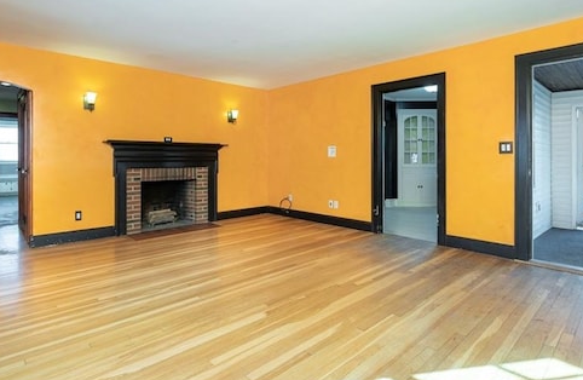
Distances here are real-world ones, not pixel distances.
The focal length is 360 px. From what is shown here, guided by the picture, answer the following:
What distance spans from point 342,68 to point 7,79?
4.38 m

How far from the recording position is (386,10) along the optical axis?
10.8 ft

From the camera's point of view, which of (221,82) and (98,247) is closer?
(98,247)

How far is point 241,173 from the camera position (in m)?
6.88

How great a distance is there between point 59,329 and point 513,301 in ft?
10.8

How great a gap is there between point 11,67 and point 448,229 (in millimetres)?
5784

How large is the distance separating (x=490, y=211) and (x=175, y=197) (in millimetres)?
5099

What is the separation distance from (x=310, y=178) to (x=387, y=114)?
3.07 meters

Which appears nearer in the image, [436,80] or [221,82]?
[436,80]

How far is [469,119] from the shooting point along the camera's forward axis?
13.9 ft

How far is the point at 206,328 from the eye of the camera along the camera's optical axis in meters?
2.42

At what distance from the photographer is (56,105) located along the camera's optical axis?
4824mm

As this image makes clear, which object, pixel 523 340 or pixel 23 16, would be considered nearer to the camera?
pixel 523 340

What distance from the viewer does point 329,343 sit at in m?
2.19

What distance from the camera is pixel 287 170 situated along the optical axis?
684cm

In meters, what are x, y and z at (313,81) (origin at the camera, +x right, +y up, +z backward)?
(0.40, 1.91, -6.21)

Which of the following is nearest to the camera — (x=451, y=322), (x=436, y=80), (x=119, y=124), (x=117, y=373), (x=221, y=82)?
(x=117, y=373)

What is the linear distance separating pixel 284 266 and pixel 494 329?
202 centimetres

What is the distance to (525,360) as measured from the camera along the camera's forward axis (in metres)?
1.95

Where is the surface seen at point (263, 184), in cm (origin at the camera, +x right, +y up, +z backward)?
(-56, 12, -725)

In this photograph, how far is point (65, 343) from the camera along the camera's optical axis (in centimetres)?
228

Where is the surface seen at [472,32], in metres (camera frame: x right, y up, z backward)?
(2.00, 1.74, -3.78)

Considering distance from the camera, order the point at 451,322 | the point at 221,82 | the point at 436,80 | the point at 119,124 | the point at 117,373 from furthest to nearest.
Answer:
the point at 221,82
the point at 119,124
the point at 436,80
the point at 451,322
the point at 117,373
